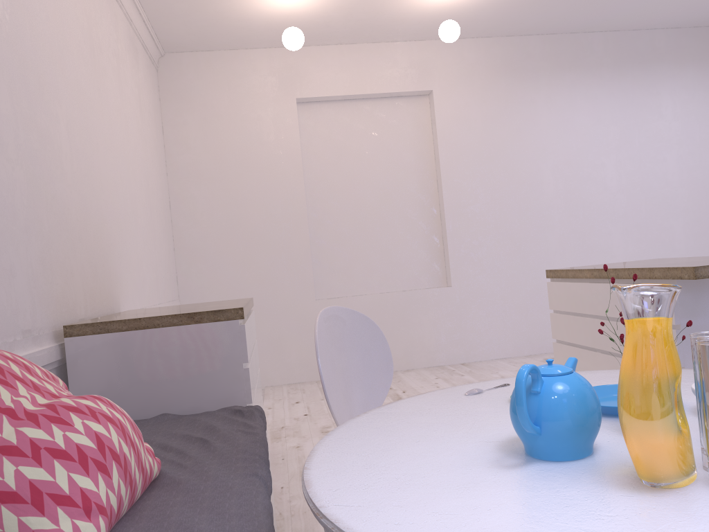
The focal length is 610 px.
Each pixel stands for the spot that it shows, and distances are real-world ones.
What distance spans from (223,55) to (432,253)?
8.33 feet

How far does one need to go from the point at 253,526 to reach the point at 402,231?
4.57 meters

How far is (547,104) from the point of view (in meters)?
5.67

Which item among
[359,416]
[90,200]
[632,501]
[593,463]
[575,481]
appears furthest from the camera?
[90,200]

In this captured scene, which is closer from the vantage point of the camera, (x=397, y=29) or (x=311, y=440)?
(x=311, y=440)

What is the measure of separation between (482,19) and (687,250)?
2.91 meters

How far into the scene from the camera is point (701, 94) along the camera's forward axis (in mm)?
5871

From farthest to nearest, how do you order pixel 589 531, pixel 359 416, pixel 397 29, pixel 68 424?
pixel 397 29 > pixel 359 416 > pixel 68 424 > pixel 589 531

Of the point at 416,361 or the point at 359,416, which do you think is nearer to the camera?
the point at 359,416

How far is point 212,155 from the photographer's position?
5.28 metres

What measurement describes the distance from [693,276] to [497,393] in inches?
43.8

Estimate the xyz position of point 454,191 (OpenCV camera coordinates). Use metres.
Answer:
(0.90, -0.67, 5.54)

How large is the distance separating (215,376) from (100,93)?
6.02ft

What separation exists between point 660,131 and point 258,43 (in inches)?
150

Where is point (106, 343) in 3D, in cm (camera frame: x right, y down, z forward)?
(-91, 28, 227)

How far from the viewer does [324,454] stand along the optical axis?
42.6 inches

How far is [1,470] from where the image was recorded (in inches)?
39.7

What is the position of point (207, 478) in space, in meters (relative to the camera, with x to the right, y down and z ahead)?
(-0.35, 0.50, 1.46)

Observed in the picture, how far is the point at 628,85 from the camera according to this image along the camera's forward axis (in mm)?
5775

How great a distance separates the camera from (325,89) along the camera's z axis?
541 centimetres

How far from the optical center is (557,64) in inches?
224

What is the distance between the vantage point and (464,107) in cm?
557

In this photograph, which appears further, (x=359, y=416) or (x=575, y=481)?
(x=359, y=416)
